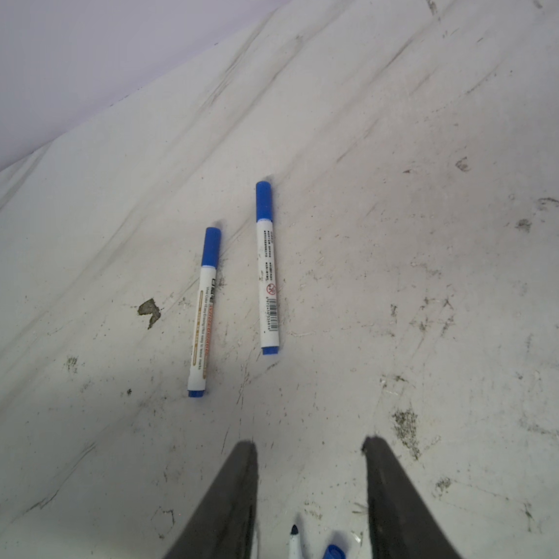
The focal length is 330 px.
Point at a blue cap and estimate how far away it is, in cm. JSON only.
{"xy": [212, 234], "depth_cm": 30.1}
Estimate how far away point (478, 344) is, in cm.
20.3
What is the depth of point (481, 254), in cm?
21.3
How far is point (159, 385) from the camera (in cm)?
30.2
